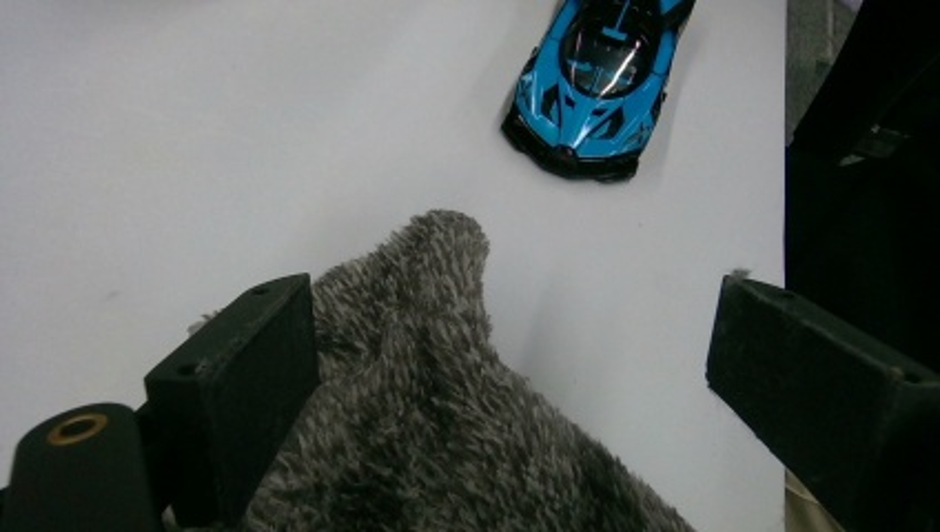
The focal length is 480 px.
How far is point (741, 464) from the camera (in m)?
0.172
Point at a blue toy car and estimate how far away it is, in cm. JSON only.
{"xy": [579, 123], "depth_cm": 21.7}
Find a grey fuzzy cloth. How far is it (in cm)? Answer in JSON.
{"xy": [428, 448], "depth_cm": 10.4}
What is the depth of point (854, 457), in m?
0.067
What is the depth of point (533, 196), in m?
0.221
